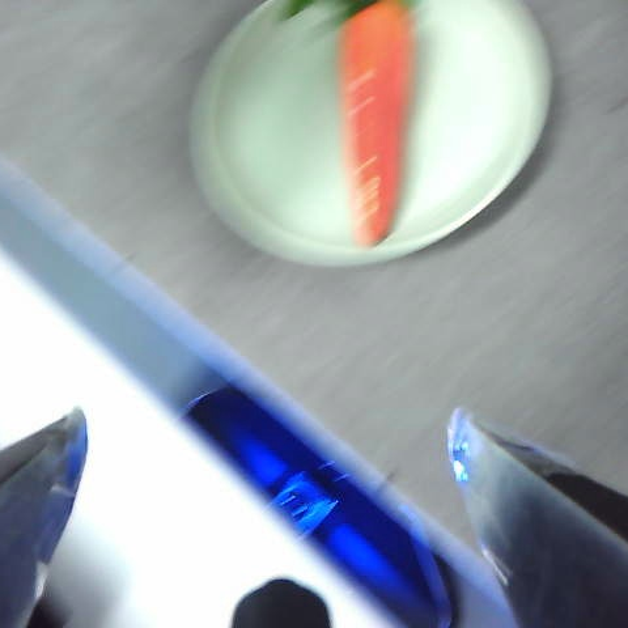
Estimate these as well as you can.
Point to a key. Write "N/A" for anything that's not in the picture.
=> N/A
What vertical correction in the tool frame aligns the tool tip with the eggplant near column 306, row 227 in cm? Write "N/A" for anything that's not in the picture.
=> N/A
